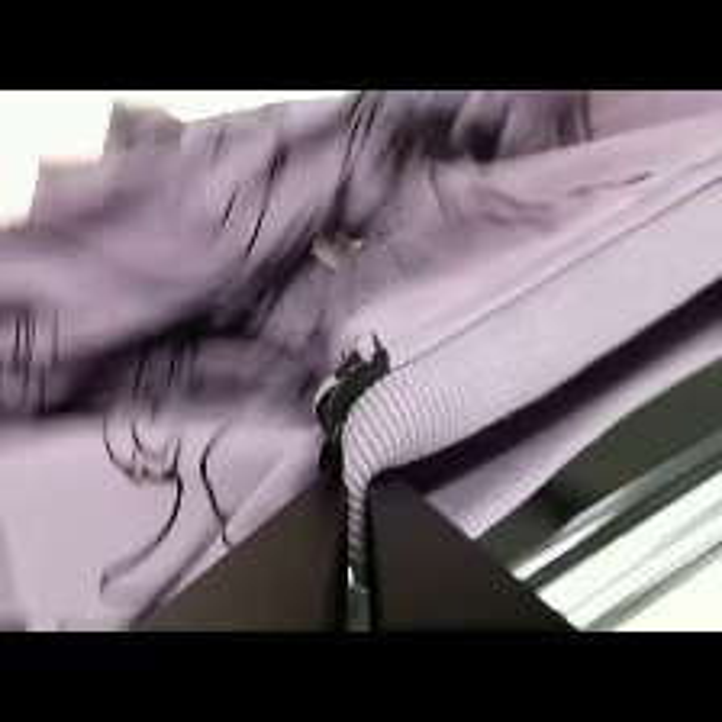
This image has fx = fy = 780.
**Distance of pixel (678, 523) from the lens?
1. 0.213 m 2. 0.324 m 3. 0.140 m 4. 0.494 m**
4

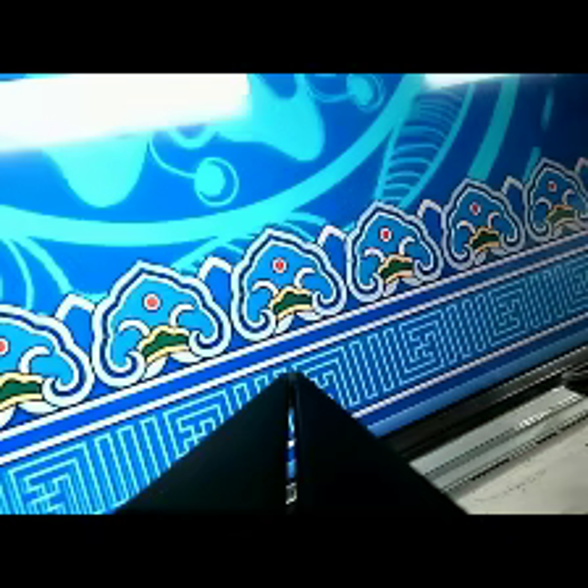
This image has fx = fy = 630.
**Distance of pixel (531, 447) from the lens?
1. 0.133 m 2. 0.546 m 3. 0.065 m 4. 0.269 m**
2

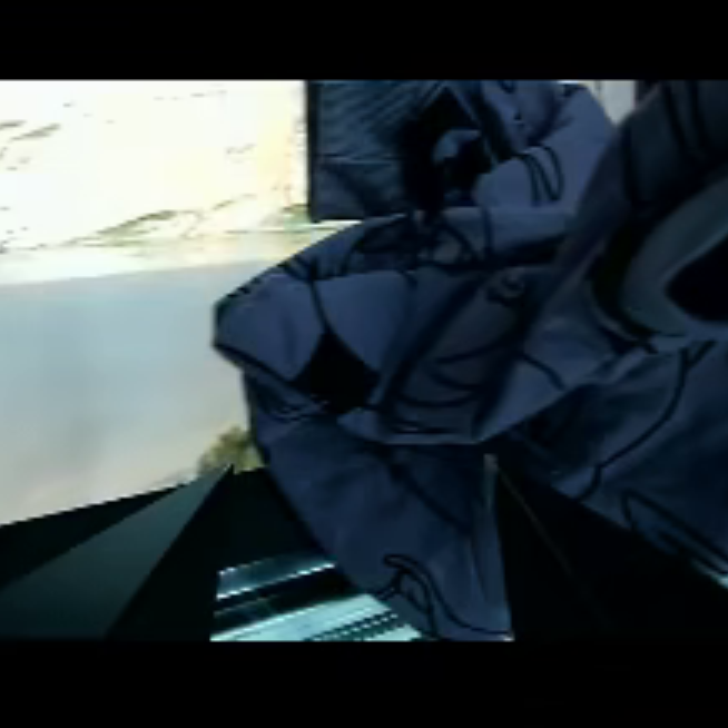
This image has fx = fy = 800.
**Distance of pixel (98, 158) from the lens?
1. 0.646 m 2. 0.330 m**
2

